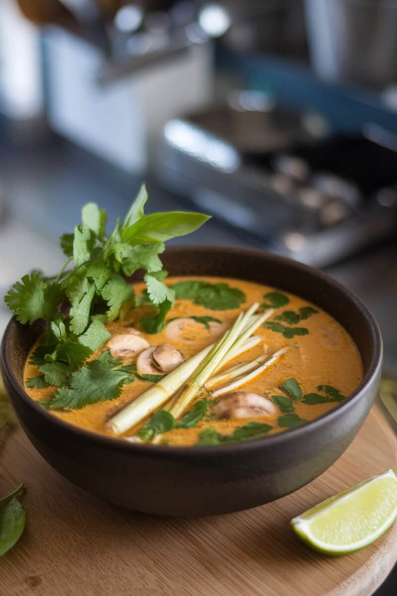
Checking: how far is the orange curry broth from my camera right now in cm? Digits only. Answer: 55.0
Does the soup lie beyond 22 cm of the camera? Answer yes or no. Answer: Yes
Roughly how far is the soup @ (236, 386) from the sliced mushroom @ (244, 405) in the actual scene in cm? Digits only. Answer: 2.4
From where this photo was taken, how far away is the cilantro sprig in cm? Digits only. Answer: 55.4
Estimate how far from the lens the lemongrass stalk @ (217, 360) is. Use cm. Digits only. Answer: 54.2
